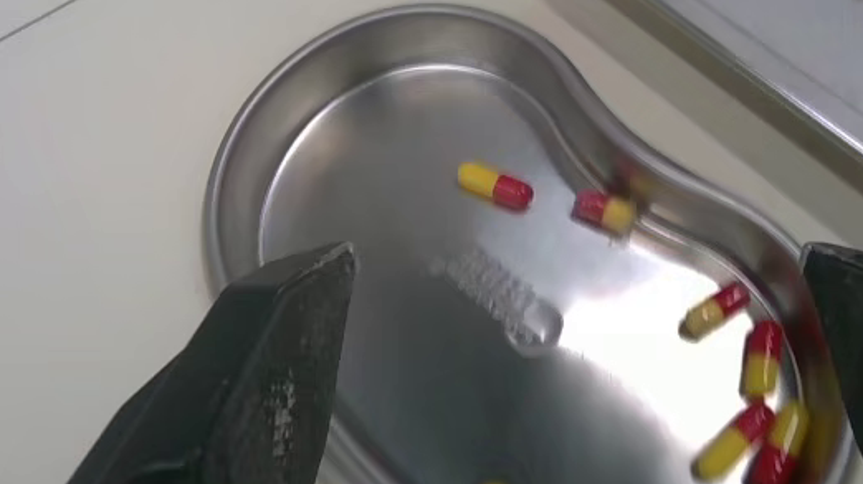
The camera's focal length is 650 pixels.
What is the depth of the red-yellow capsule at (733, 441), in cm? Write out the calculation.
Real span ≈ 2.3 cm
Endpoints: (698, 476), (767, 408)
Apparent span = √((767 − 698)² + (476 − 408)²) = 97 px
Depth = focal length × real span ÷ apparent span = 650 × 2.3 ÷ 97 = 15.4 cm
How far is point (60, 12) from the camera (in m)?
0.237
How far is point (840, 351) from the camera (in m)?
0.091
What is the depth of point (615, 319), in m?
0.173
